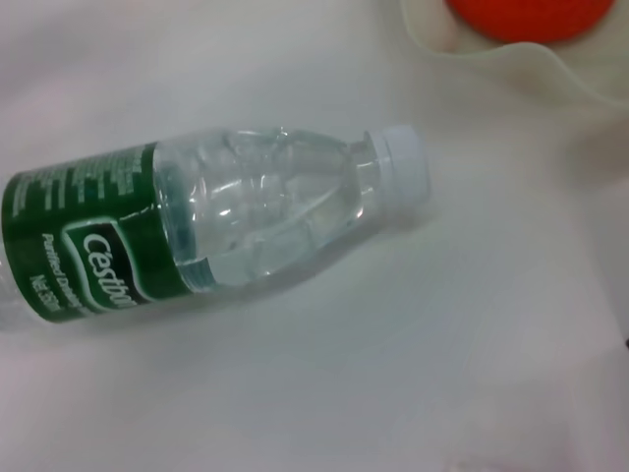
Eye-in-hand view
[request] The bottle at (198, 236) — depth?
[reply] 8.1 inches
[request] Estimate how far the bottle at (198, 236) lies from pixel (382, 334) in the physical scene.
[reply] 3.2 inches
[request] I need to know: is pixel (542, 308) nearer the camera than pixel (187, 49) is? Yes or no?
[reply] Yes
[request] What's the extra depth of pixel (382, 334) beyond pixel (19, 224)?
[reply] 1.4 inches
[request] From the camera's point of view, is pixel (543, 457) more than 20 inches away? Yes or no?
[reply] No
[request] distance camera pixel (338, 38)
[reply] 12.0 inches
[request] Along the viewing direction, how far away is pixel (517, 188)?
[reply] 10.1 inches
